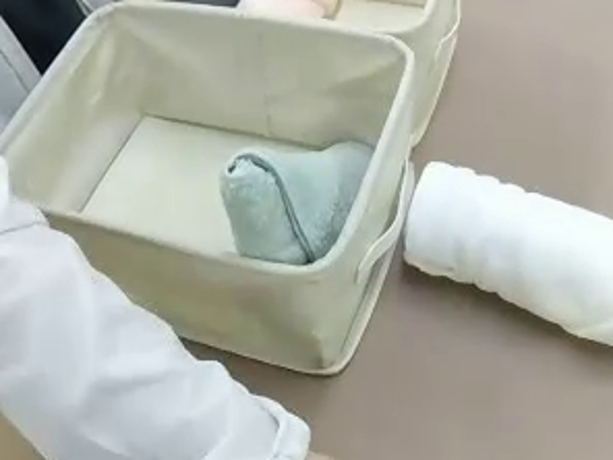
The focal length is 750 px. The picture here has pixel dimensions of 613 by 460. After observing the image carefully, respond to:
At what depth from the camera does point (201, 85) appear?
2.158 feet

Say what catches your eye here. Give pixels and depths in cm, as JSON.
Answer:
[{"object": "mint cone", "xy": [293, 202], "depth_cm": 47.7}, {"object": "white roll", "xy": [545, 255], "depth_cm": 51.3}]

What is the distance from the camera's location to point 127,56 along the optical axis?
0.659 m

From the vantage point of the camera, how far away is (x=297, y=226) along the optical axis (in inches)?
18.80

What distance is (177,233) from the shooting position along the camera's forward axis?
63.2 cm

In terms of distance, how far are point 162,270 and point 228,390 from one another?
12.6 cm

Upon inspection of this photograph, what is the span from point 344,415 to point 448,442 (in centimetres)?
7.8

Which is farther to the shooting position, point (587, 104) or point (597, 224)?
point (587, 104)

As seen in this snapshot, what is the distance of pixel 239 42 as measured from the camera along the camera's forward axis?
1.985 ft

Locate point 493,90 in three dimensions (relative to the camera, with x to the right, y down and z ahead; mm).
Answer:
(185, -137, 714)

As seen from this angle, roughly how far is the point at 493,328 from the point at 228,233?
231 mm

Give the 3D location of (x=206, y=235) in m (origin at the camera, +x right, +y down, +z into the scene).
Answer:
(-0.084, 0.004, 0.628)

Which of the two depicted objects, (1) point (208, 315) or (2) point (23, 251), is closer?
(2) point (23, 251)

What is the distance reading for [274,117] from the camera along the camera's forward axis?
658 millimetres

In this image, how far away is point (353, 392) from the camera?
1.772 feet

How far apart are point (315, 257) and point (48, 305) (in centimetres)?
19.5

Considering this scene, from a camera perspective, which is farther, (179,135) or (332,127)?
(179,135)

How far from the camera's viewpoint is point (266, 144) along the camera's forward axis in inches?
26.92
